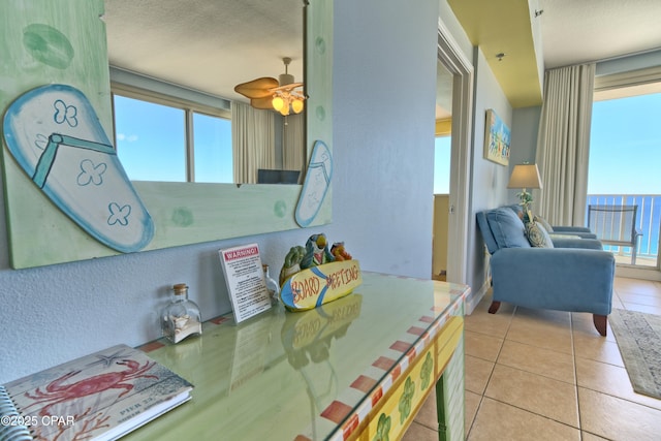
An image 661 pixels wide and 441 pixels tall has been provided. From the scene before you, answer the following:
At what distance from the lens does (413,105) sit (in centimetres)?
156

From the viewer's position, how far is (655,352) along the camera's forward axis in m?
1.96

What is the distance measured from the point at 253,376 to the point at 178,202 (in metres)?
0.36

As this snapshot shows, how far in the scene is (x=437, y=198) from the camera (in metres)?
3.84

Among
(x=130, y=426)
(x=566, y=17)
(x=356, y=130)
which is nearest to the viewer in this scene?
(x=130, y=426)

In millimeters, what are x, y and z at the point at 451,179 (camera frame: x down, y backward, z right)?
(-349, -2666, 1025)

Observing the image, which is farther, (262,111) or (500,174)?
(500,174)

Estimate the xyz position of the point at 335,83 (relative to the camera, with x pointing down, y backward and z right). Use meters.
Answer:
(-0.45, -1.03, 0.02)

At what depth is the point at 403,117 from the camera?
4.82 ft

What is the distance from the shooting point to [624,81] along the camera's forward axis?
3691 mm

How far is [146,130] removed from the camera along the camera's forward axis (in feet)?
1.90

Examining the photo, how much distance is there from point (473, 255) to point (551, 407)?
5.04 feet

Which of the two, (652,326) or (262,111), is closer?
(262,111)

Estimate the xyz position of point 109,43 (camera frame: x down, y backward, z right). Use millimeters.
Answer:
(-292, -522, -365)

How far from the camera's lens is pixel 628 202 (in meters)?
4.35

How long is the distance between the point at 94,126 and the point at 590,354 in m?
2.67

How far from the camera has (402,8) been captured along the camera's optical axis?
138 centimetres

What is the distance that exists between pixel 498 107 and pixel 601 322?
241 cm

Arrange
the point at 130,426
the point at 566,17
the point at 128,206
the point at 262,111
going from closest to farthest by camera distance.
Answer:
the point at 130,426, the point at 128,206, the point at 262,111, the point at 566,17

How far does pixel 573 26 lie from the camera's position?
302 centimetres

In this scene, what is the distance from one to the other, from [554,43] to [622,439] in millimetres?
3692

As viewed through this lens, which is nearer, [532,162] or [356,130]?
[356,130]

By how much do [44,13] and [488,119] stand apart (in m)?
3.24
